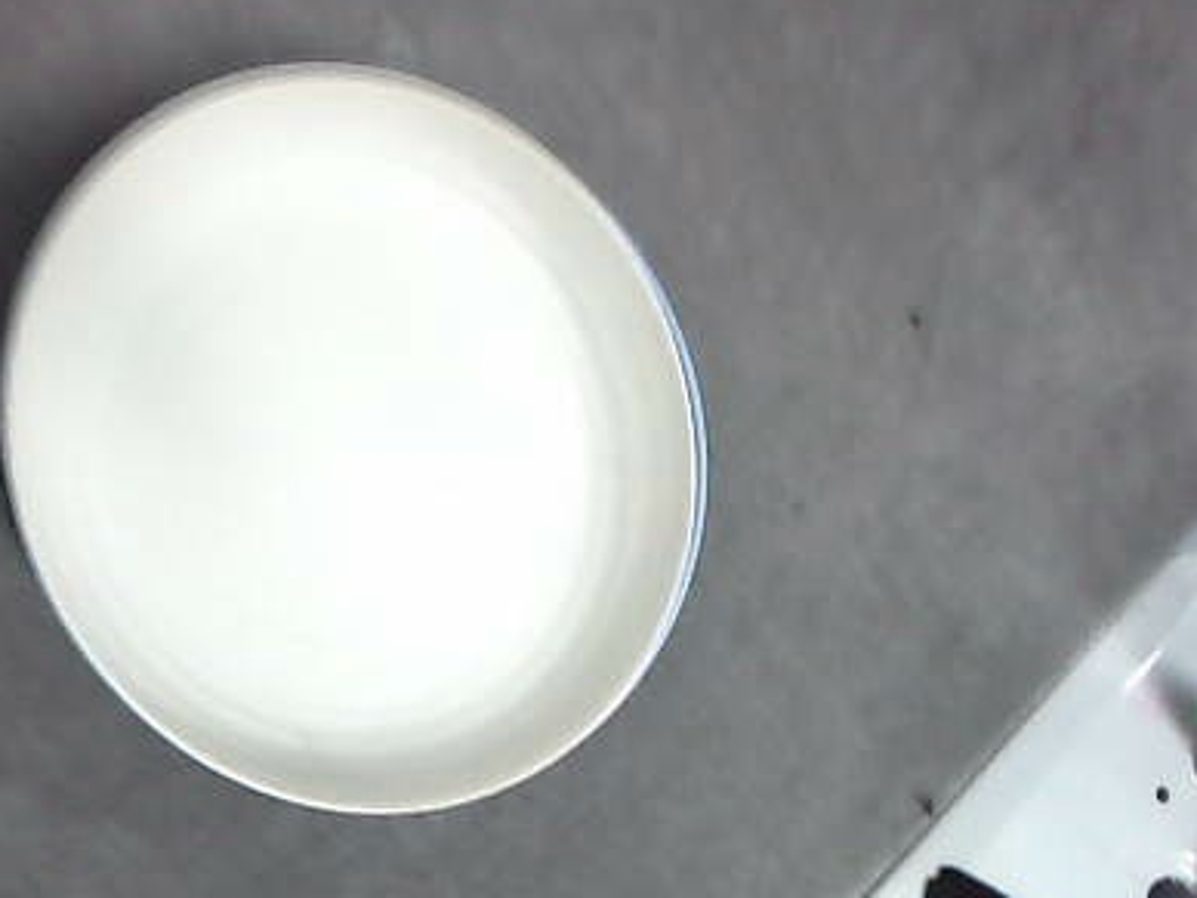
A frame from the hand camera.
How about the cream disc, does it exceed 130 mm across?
yes

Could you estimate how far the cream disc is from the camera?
about 405 mm

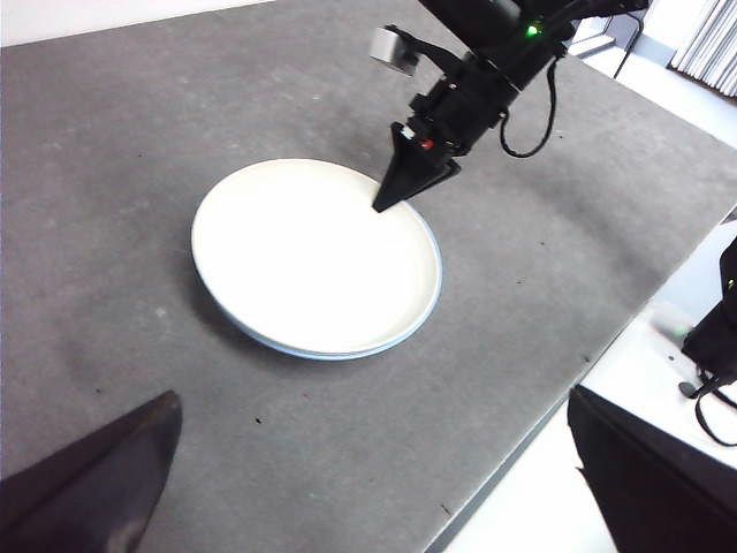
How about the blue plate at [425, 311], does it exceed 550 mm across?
no

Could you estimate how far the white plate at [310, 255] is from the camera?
about 493 mm

